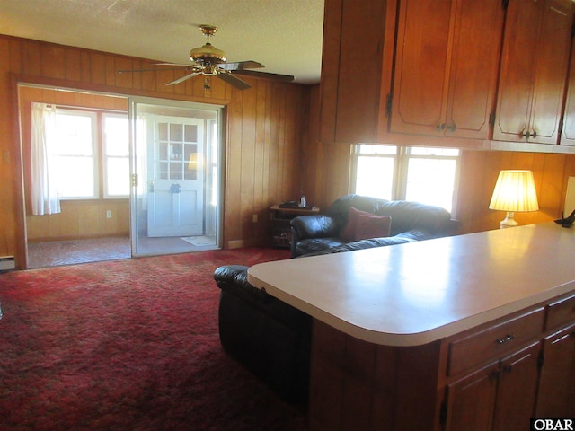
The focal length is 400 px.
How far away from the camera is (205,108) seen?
562 cm

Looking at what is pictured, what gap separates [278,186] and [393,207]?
232 centimetres

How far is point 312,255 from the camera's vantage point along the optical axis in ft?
7.31

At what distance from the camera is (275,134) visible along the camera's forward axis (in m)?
6.27

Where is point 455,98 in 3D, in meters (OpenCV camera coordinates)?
(0.80, -0.56, 1.90)

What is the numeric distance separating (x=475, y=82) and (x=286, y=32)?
7.65 feet

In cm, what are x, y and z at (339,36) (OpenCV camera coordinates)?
(23, -80, 180)

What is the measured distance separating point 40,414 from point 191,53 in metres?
2.76

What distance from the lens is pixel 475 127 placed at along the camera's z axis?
2029mm

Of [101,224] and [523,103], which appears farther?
[101,224]

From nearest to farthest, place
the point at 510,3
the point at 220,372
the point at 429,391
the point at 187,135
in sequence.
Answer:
the point at 429,391 < the point at 510,3 < the point at 220,372 < the point at 187,135

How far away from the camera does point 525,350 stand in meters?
1.62

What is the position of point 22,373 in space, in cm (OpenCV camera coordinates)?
(-167, 100, 252)

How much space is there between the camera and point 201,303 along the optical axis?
3801 mm

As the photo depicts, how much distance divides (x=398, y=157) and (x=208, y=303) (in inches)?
119

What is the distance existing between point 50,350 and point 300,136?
15.4 ft

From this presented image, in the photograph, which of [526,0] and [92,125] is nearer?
[526,0]

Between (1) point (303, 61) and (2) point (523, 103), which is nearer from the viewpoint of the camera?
(2) point (523, 103)

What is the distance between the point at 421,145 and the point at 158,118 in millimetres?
4526

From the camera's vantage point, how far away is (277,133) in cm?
629

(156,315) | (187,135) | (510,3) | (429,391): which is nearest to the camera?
(429,391)

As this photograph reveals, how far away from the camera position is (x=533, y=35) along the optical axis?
2.25 metres

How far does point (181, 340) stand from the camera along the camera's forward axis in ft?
9.94
